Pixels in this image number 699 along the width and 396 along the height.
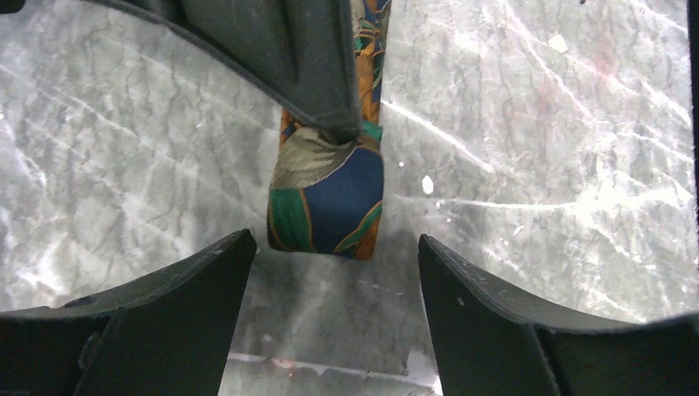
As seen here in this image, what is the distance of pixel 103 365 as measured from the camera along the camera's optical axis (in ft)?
0.201

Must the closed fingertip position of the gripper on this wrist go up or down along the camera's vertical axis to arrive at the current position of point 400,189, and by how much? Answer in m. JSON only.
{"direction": "up", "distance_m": 0.022}

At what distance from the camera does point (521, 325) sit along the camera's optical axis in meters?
0.062

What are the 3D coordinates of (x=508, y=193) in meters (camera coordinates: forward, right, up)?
(0.167, 0.075, 0.003)

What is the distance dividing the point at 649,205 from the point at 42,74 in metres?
0.294

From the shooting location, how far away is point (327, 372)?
14.7 centimetres

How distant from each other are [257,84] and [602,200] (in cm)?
16.6

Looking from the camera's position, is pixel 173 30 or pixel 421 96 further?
pixel 421 96

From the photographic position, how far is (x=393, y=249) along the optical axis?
0.158 m

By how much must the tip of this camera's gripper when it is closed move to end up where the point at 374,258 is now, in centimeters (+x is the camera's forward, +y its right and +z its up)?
(0.8, 1.8, -0.8)

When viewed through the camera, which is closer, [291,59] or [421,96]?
[291,59]

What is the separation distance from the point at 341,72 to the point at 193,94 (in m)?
0.078

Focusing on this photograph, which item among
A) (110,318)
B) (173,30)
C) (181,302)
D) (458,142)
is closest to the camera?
(110,318)

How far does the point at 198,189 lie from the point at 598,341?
5.95 inches

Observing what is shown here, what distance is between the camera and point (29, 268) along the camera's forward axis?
146mm

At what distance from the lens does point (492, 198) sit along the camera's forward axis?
0.545ft

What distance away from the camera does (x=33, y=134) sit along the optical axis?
0.157 m

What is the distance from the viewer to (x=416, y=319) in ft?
0.503

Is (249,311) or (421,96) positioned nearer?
(249,311)

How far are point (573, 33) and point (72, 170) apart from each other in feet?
0.834

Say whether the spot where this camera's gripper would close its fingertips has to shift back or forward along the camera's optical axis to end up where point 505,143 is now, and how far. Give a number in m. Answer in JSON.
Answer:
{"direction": "forward", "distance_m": 0.022}

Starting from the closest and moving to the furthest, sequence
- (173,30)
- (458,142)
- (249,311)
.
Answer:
(173,30) < (249,311) < (458,142)

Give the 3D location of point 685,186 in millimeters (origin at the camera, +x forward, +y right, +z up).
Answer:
(174, 167, 7)

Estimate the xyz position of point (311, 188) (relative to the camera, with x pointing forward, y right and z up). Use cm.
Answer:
(12.7, -1.3, 0.4)

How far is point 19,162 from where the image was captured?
15.4cm

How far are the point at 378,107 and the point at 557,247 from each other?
10.6 centimetres

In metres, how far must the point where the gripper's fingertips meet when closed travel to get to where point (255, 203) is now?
0.040
